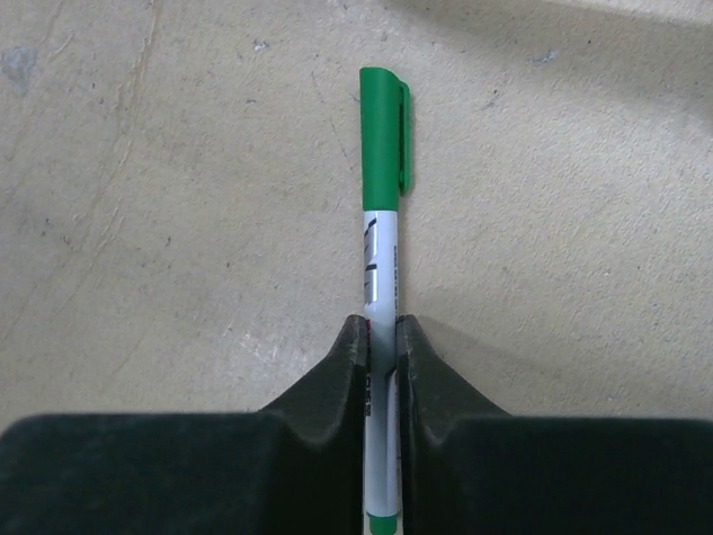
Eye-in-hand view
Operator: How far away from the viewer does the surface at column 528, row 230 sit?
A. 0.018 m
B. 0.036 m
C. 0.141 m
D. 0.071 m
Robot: C. 0.141 m
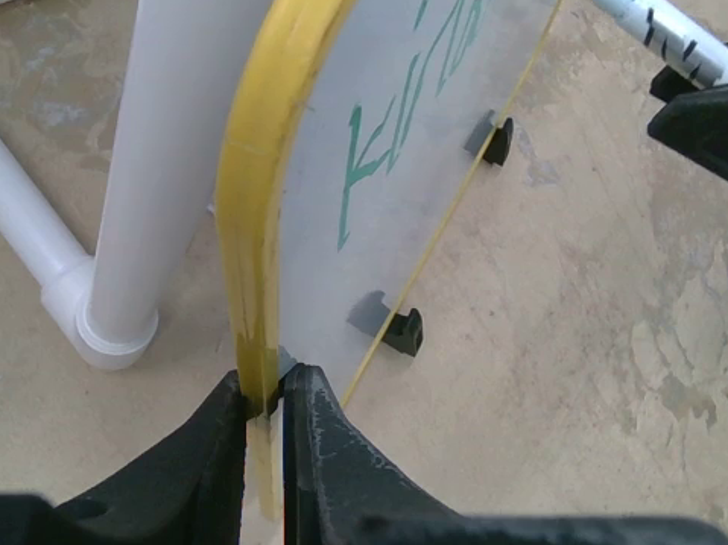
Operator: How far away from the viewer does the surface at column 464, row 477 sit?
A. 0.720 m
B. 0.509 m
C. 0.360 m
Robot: C. 0.360 m
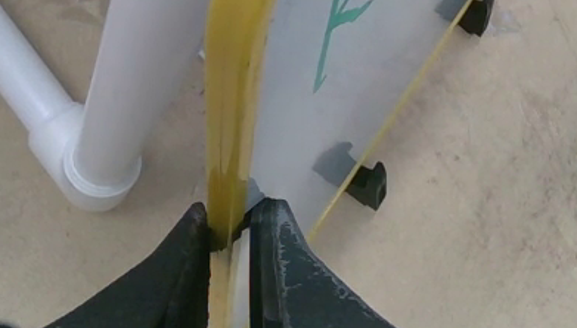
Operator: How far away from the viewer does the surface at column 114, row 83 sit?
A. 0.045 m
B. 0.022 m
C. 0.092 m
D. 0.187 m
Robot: D. 0.187 m
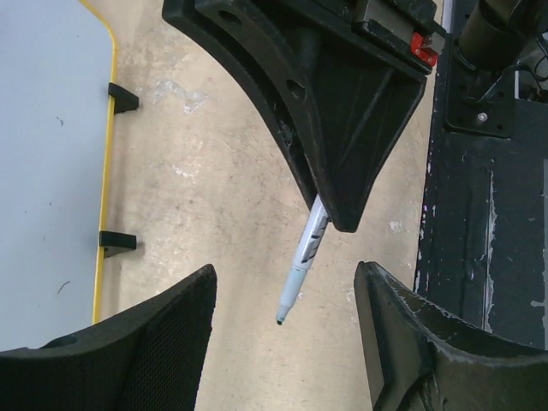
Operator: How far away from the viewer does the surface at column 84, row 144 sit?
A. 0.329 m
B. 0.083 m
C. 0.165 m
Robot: A. 0.329 m
